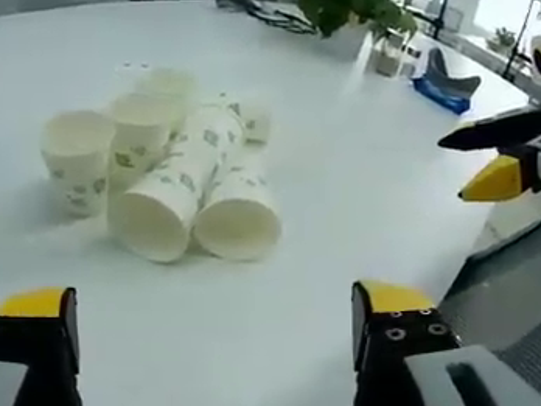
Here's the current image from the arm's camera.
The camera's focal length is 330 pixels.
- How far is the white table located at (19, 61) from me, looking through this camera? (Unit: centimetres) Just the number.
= 46.5
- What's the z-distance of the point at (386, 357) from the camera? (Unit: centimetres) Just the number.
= 7.5
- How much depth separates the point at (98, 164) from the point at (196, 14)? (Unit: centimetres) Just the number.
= 65.0
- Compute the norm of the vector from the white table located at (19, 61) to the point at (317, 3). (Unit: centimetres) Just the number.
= 74.6
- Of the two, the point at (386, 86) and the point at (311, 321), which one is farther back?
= point at (386, 86)
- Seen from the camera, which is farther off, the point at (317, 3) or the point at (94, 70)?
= point at (317, 3)
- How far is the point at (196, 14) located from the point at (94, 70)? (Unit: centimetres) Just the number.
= 54.7
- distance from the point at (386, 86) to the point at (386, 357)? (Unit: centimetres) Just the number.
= 80.0
